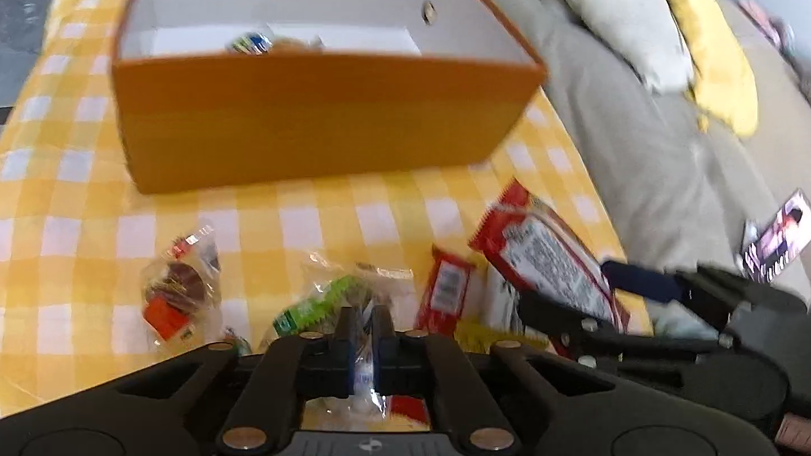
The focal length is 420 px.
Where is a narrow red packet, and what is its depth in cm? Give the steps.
Pixel: (444, 296)
Edge pixels: (427, 288), (465, 299)
Size in pixels = √((465 − 427)² + (299 − 288)²) = 40 px
Real size ≈ 2.6 cm
Distance from the camera = focal length × real size ÷ size in pixels = 420 × 2.6 ÷ 40 = 27.3 cm
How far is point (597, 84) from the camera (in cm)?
61.1
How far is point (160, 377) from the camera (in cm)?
7.8
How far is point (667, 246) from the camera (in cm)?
47.1
